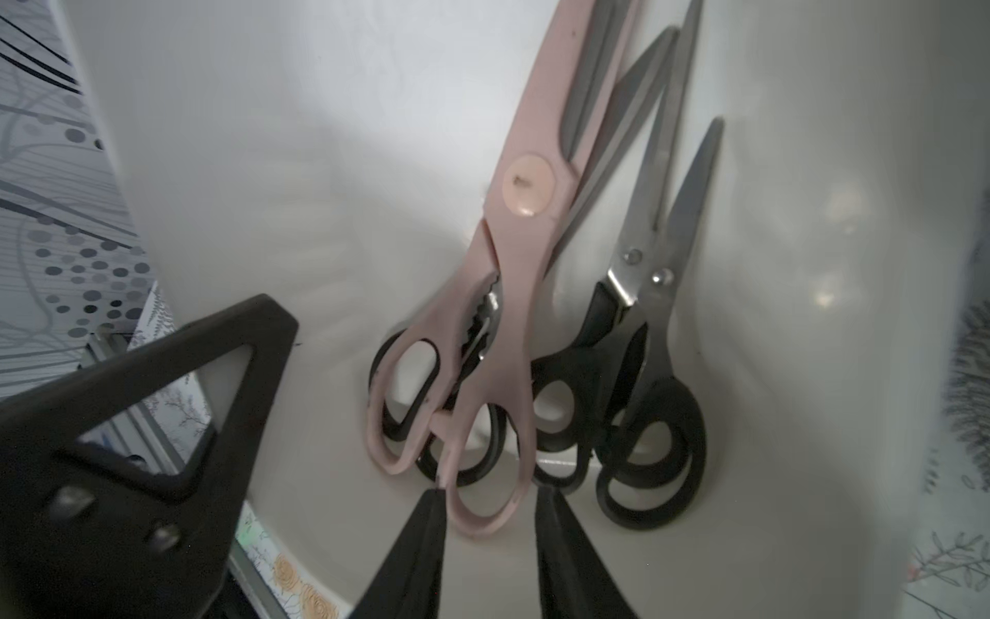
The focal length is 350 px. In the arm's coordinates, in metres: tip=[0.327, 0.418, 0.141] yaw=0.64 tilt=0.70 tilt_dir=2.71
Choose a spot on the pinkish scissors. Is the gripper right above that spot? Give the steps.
Pinkish scissors: pixel (575, 67)
Where the gripper would land: (522, 475)
Offset right in the image ≈ 0.025 m
Offset up in the image ≈ 0.114 m
Image right, in the arm's axes = (cos(yaw), sin(yaw)) = (cos(0.64), sin(0.64)) = (0.802, 0.597)
Image up, in the arm's axes = (-sin(yaw), cos(yaw)) = (-0.597, 0.802)
Move = offset right × image right + offset up × image up = 0.025 × (0.802, 0.597) + 0.114 × (-0.597, 0.802) = (-0.048, 0.106) m
Goal = tip + move = (0.327, 0.418) + (-0.048, 0.106) = (0.279, 0.524) m
Distance to move = √((-0.048)² + 0.106²) = 0.116 m
Lined up (within 0.02 m)? 0.116 ≥ 0.02, so no
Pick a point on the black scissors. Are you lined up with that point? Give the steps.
Black scissors: pixel (613, 366)
Where the gripper would land: (522, 475)
Offset right in the image ≈ 0.030 m
Offset up in the image ≈ 0.036 m
Image right, in the arm's axes = (cos(yaw), sin(yaw)) = (cos(0.64), sin(0.64)) = (0.802, 0.597)
Image up, in the arm's axes = (-sin(yaw), cos(yaw)) = (-0.597, 0.802)
Move = offset right × image right + offset up × image up = 0.030 × (0.802, 0.597) + 0.036 × (-0.597, 0.802) = (0.003, 0.047) m
Goal = tip + move = (0.327, 0.418) + (0.003, 0.047) = (0.330, 0.465) m
Distance to move = √(0.003² + 0.047²) = 0.047 m
Lined up (within 0.02 m)? 0.047 ≥ 0.02, so no
